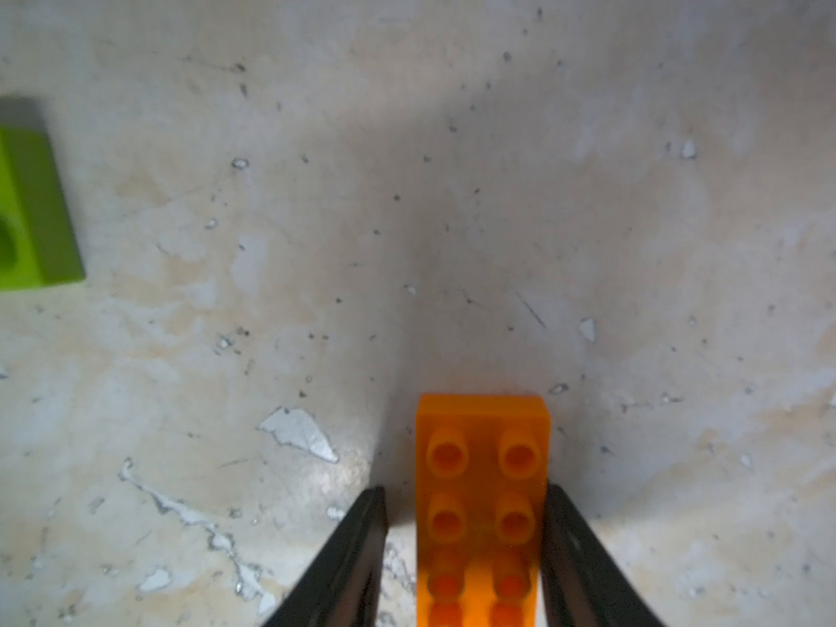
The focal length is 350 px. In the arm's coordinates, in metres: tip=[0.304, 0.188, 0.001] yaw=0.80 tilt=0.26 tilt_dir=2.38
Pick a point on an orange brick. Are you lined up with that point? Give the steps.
Orange brick: at (482, 461)
Spot straight below the gripper: (449, 507)
Error right in the picture ~ 0.007 m
Error up in the picture ~ 0.023 m
Picture right, in the arm's axes = (cos(yaw), sin(yaw)) = (cos(0.80), sin(0.80)) = (0.697, 0.717)
Picture up, in the arm's axes = (-sin(yaw), cos(yaw)) = (-0.717, 0.697)
Move = error right * picture right + error up * picture up = 0.007 * (0.697, 0.717) + 0.023 * (-0.717, 0.697) = (-0.012, 0.021) m
Goal = tip + move = (0.304, 0.188) + (-0.012, 0.021) = (0.292, 0.209) m
Length of the move = sqrt((-0.012)**2 + 0.021**2) = 0.024 m
Lined up (within 0.02 m)? 0.024 >= 0.02, so no
